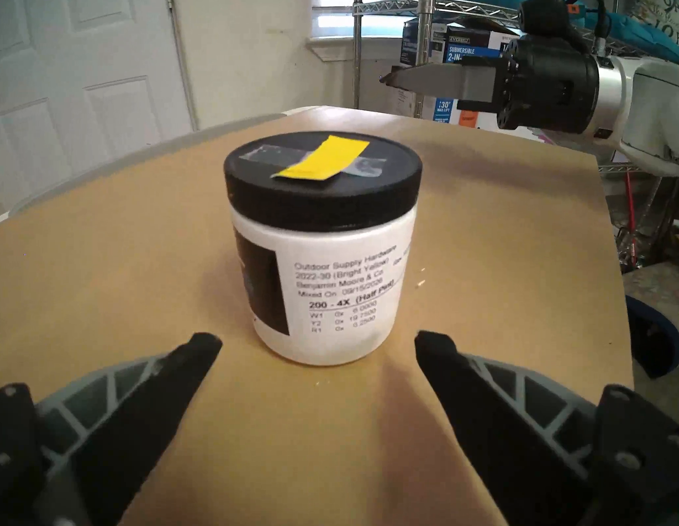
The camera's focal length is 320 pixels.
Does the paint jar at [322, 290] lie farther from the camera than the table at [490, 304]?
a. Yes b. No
b. No

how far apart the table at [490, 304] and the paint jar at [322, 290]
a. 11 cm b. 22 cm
a. 11 cm

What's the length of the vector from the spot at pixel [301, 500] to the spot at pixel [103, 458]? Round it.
6 cm.

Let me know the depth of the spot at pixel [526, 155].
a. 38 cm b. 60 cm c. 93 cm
a. 38 cm

